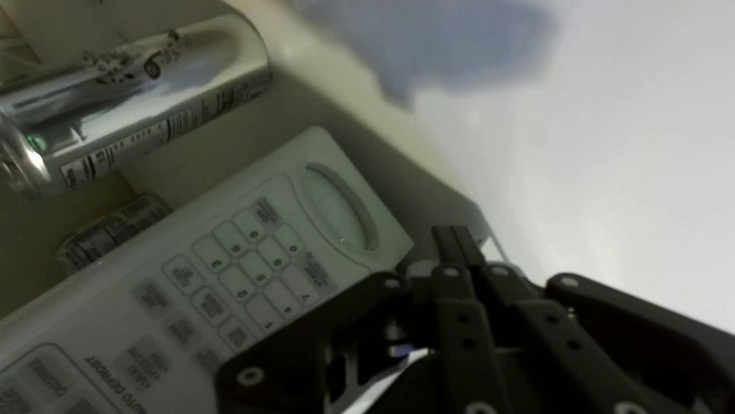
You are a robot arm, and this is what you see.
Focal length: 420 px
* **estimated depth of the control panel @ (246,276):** 197mm
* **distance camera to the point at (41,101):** 185mm
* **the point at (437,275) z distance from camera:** 125mm
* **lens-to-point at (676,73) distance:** 160mm
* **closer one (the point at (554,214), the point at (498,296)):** The point at (498,296)
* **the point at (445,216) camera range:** 267mm
